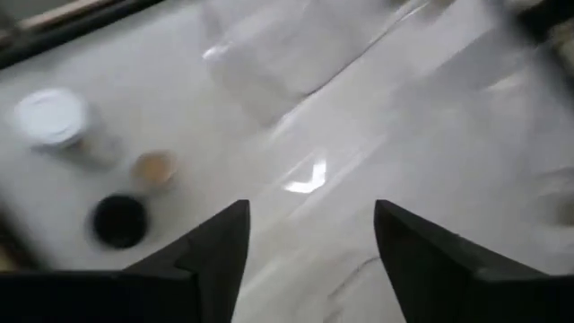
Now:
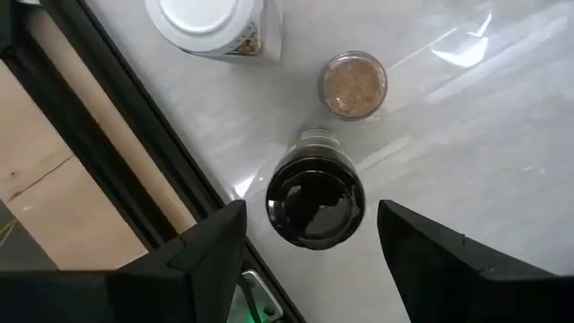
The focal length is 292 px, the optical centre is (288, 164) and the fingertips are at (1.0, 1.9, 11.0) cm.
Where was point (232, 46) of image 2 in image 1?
[72, 142]
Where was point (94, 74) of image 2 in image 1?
out of view
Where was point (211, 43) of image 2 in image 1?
[59, 138]
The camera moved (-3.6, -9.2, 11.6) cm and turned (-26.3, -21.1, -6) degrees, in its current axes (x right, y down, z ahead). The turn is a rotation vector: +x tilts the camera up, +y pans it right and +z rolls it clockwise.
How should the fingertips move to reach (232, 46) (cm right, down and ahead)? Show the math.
Same point in image 1: (72, 142)
Lens distortion: small
With the camera's turn undone = (72, 142) rotated by (26.3, 21.1, 6) degrees = (199, -9)
Parallax in y = -9 - 46 = -55 px
Pixels from centre = -9 - 164 = -173 px
Depth = (focal length × move down - pixels from centre × move ahead) / parallax = (292 × (-9.2) - (-173) × 11.6) / (-55) = (-2686.4 - (-2006.8)) / (-55) = -679.6 / (-55) = 12.4 cm
Right of the camera = (x - centre x) × depth / focal length = (232 - 288) × 12.4 / 292 = -2.4 cm
Down from the camera = (y - centre y) × depth / focal length = (46 - 164) × 12.4 / 292 = -5.0 cm
From the fingertips = (right, down, depth) - fingertips = (-2.4, -5.0, 12.4) - (1.0, 1.9, 11.0) = (-3.4, -6.9, 1.4) cm
Would closing now pinch that exact spot? no
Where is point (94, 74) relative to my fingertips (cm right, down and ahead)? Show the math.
Same point in image 1: out of view, so can't triangulate
Estimated depth ≈ 21.5 cm
Right of the camera ≈ -14.5 cm
Down from the camera ≈ -6.7 cm
From the fingertips = (right, down, depth) - fingertips = (-14.5, -6.7, 21.5) - (1.0, 1.9, 11.0) = (-15.5, -8.6, 10.5) cm
Would closing now pinch that exact spot? no
